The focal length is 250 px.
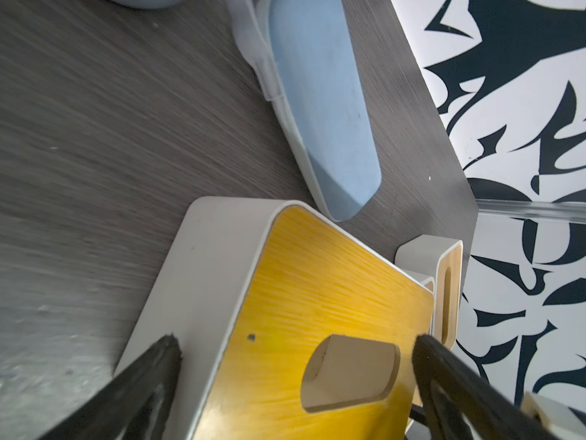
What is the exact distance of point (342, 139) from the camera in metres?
0.198

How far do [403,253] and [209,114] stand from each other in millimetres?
329

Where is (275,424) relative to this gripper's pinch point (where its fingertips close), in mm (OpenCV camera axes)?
(-7, 30, 5)

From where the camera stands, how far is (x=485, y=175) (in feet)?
2.097

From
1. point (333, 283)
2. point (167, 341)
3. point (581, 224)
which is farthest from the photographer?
point (581, 224)

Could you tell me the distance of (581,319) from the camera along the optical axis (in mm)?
573

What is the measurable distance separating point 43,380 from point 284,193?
7.02 inches

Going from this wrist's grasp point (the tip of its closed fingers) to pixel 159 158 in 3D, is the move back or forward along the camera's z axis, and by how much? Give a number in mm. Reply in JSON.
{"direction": "forward", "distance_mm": 51}

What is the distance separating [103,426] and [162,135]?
13.2cm

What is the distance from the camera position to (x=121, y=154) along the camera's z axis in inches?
5.29

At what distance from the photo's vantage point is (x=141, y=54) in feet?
0.442

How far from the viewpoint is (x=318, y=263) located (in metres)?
0.104

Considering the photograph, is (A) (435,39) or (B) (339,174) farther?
(A) (435,39)

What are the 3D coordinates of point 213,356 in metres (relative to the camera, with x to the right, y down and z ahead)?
(-0.025, 0.040, 0.079)

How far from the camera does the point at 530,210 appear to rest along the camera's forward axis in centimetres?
68.1

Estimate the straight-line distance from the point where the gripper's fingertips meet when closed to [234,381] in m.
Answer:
0.024

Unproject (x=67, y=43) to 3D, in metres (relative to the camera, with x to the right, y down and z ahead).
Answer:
(-0.108, -0.080, 0.115)

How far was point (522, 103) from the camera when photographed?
421mm

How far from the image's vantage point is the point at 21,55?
0.346 ft

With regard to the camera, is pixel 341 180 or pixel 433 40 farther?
pixel 433 40

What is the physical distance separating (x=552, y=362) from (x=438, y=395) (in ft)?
2.578

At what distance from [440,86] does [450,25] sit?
0.113 m

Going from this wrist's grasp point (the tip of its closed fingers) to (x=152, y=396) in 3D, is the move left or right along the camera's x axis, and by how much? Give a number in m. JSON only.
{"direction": "left", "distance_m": 0.047}

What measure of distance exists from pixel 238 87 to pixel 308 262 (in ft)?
0.455

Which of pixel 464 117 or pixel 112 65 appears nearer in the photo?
pixel 112 65

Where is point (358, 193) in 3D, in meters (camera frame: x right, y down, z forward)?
(0.059, -0.023, 0.222)

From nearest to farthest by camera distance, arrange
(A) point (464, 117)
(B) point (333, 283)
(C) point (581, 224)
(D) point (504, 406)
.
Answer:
(D) point (504, 406)
(B) point (333, 283)
(A) point (464, 117)
(C) point (581, 224)
